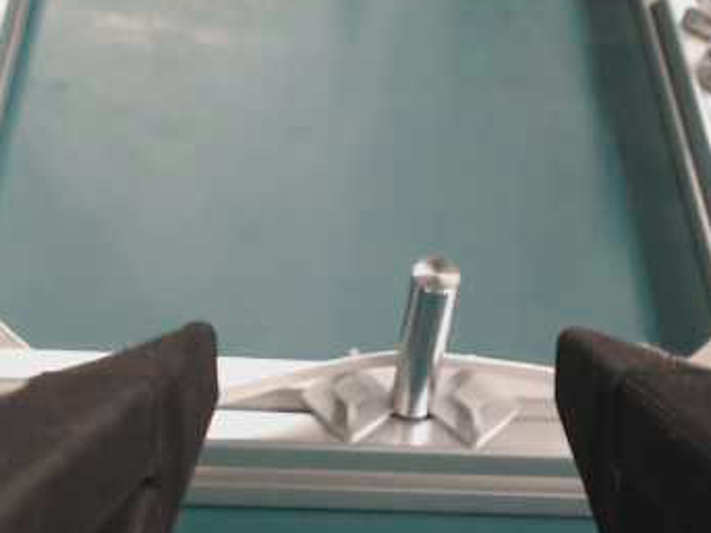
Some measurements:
Of point (179, 465) and point (17, 123), the one with the larger depth is point (17, 123).
In camera coordinates, point (222, 92) has a depth of forty-nine centimetres.
Measured in 3D, the distance from point (179, 465) to point (17, 123) is thirty-four centimetres.
The image puts point (606, 123) at a depth of fifty centimetres.
The range from the camera to point (587, 285) is forty-four centimetres.
The depth of point (243, 63) is fifty centimetres.
The vector from point (222, 92) to point (139, 104) has a length of three centimetres.
The image puts point (139, 104) at a depth of forty-eight centimetres.
